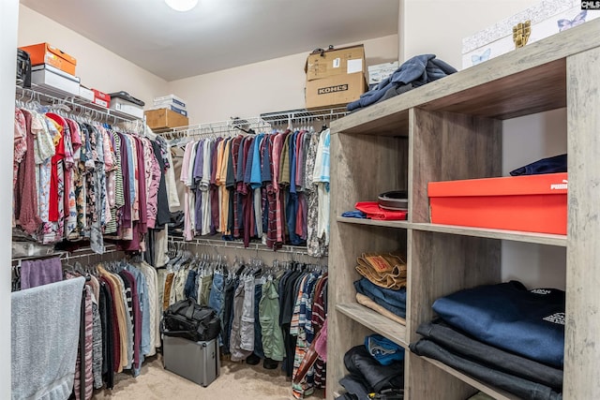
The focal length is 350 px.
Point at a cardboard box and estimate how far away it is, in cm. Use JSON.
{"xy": [502, 202], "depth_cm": 85.1}
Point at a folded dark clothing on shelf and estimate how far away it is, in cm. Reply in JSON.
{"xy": [489, 355], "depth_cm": 82.6}
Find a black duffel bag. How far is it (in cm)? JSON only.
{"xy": [190, 321], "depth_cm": 202.1}
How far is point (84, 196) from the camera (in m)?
1.737
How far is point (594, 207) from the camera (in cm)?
70.5
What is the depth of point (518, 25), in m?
0.939
